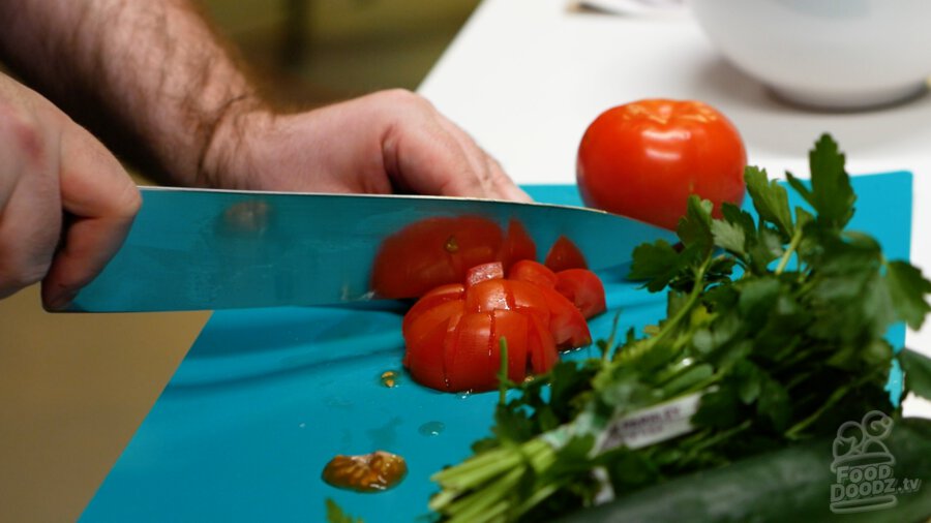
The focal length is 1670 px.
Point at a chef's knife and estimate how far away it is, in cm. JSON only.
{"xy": [304, 245], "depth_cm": 59.8}
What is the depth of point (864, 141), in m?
0.720
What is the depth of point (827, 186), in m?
0.456
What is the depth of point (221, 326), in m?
0.625
